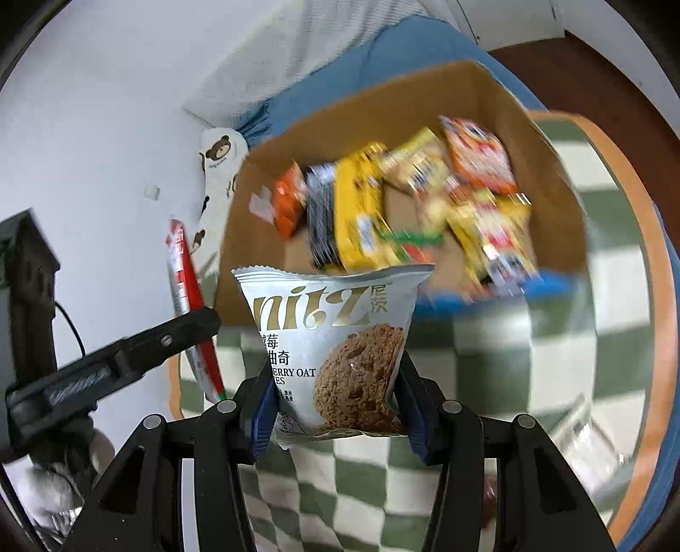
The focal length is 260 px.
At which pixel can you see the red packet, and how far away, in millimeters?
(186, 297), 149 millimeters

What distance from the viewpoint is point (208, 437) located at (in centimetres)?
5.7

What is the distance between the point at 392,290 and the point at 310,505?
40.3 cm

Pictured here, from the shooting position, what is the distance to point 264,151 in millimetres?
333

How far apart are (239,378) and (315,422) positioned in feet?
1.14

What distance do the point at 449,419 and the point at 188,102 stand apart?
6.387 ft

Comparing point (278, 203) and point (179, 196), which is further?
point (179, 196)

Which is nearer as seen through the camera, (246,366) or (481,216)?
(481,216)

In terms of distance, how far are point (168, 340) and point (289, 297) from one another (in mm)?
92

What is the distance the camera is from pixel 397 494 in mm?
244

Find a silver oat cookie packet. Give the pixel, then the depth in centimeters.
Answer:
(335, 339), 8.9 centimeters

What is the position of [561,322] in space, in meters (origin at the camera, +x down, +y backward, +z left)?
(0.033, -0.180, -0.213)

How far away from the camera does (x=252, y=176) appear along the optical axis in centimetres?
35.2

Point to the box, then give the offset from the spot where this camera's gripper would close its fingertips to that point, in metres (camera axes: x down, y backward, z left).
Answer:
[382, 101], offset (-0.258, -0.124, -0.053)

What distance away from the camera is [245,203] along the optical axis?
1.119ft

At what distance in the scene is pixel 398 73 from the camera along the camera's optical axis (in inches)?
30.06

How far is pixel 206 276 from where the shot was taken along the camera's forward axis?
1.652 feet

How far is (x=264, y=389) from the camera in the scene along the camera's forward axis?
0.08 meters

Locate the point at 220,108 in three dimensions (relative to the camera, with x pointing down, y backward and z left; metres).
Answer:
(-1.158, -1.287, 0.756)

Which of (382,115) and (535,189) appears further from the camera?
(382,115)
